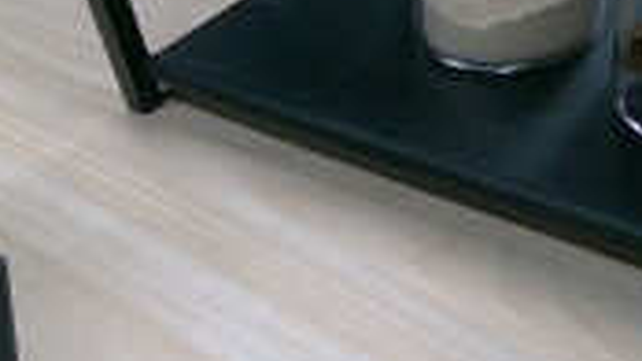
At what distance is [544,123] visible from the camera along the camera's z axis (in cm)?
22.5

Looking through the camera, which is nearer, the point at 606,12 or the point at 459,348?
the point at 459,348

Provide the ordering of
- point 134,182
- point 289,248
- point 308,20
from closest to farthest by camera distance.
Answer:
point 289,248
point 134,182
point 308,20

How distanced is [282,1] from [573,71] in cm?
11.5

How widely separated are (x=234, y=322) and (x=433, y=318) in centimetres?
4.9

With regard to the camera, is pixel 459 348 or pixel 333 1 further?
pixel 333 1

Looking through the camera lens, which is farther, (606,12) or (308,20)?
(308,20)

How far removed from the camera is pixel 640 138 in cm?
21.5

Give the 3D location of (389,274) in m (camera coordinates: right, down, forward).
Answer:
(0.017, 0.024, 0.201)

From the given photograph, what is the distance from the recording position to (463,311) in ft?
0.618

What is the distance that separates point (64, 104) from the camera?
0.965ft

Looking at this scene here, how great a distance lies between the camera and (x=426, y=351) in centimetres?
18.0

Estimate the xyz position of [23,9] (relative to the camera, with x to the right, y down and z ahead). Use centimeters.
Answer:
(-13.7, -7.9, 37.2)

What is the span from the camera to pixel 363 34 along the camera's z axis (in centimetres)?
27.8

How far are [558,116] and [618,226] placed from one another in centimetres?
5.2

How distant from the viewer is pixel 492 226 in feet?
0.689

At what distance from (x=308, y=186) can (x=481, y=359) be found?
0.080 m

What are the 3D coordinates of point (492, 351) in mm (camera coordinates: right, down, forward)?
(38, 38, 177)

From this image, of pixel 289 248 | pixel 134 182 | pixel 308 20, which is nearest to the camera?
pixel 289 248

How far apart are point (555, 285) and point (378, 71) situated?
98 millimetres

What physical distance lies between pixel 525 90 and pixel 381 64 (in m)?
0.047

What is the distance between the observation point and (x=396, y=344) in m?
0.183

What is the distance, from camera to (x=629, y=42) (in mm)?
209
